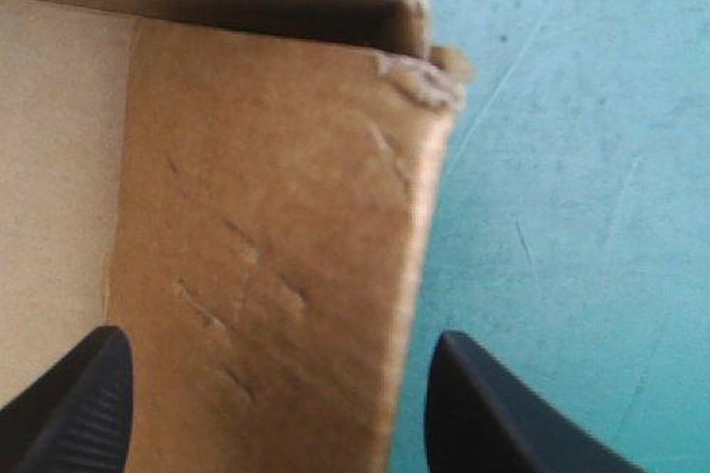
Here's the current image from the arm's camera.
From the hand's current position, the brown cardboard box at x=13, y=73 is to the left.
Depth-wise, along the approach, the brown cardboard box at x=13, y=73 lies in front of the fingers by 0.085 m.
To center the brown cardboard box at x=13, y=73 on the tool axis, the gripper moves 0.070 m to the left and 0.037 m up.
